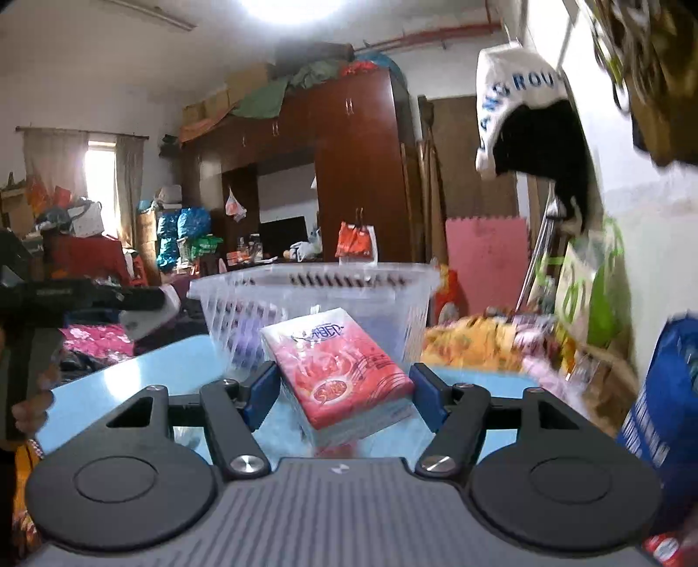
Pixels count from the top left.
z offset the spot at pixel (354, 230) from the spot at pixel (562, 370) - 1.71 m
measured depth of the spot at pixel (517, 266) - 2.50 m
the spot at pixel (107, 148) to the spot at pixel (354, 230) straight line - 3.20 m
